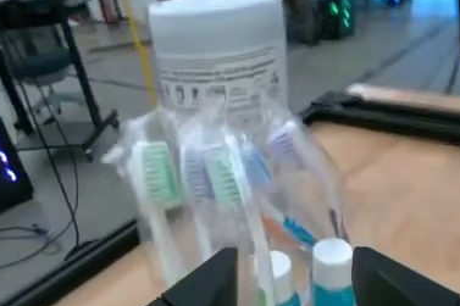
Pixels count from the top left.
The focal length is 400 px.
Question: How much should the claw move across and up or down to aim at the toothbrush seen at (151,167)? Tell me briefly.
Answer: It needs 0.059 m left and 0.003 m up.

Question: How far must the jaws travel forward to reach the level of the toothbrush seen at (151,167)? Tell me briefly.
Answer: Roughly 0.080 m.

